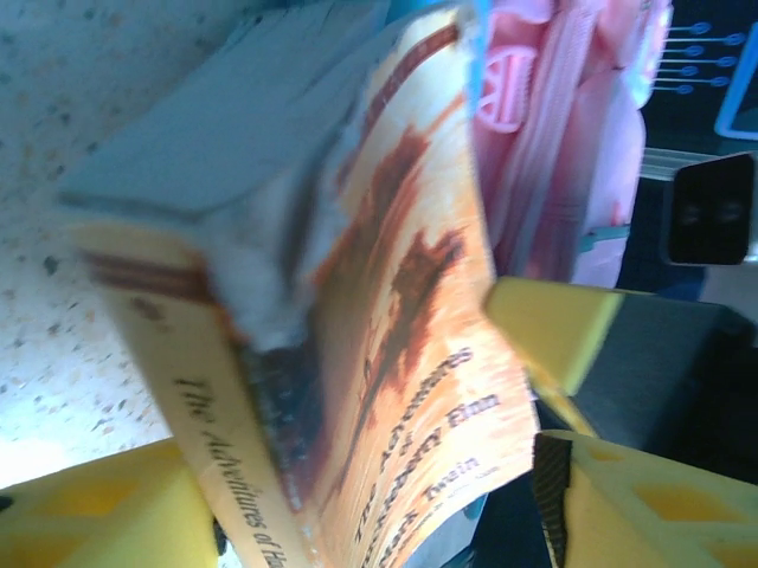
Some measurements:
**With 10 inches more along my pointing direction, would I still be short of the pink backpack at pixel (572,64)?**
no

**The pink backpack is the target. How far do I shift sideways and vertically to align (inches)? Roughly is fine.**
3 inches right / 3 inches up

